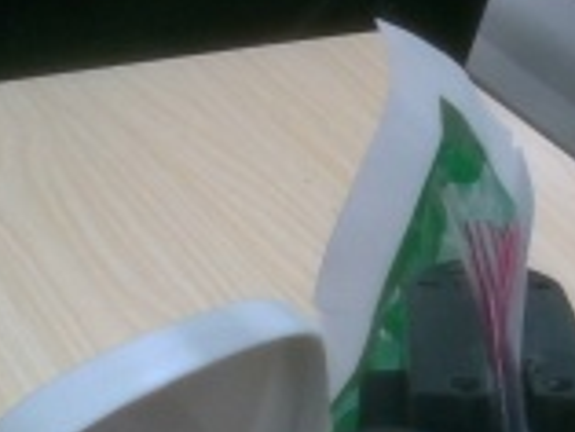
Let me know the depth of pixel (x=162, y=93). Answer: Approx. 53.1cm
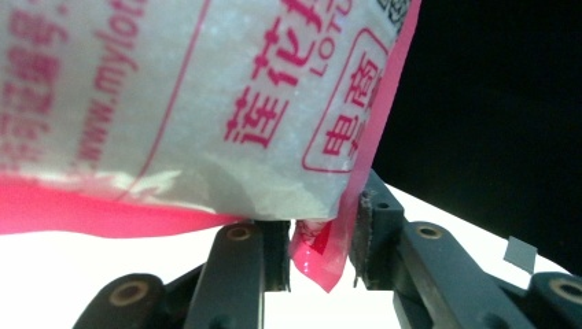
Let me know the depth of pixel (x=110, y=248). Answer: Approx. 16.3cm
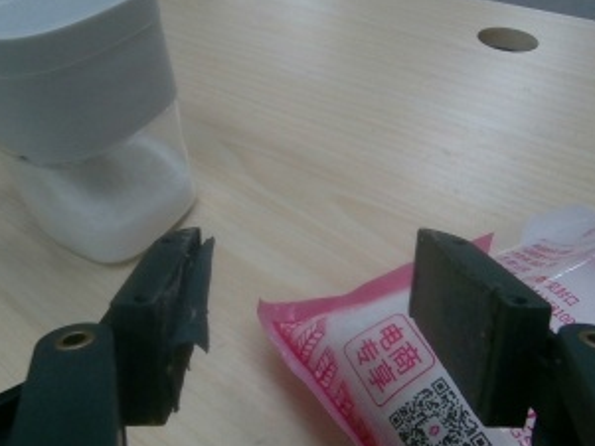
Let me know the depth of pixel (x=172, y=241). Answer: Approx. 9.2cm
